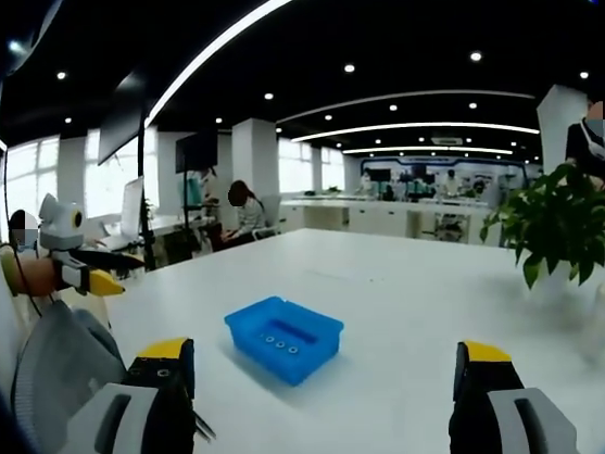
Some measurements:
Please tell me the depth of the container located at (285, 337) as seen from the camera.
37.6 cm.
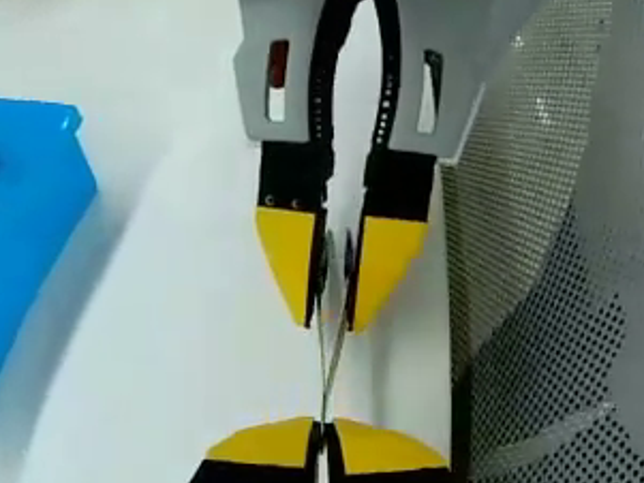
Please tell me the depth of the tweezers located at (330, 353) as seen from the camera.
18.6 cm.
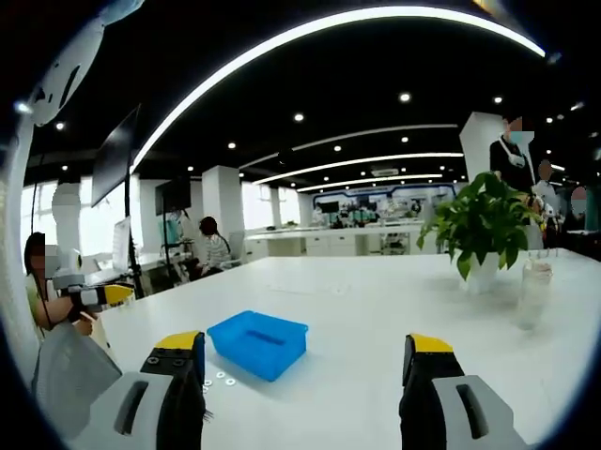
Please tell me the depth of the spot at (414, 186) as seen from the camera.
458.2 cm.
